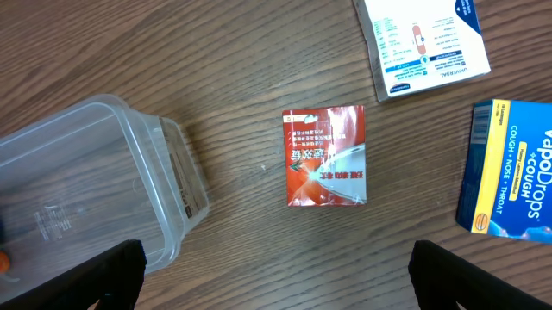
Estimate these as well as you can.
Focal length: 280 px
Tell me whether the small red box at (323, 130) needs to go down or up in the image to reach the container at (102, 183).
down
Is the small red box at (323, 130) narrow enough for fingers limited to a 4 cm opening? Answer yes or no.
No
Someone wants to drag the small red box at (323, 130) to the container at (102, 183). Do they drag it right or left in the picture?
left
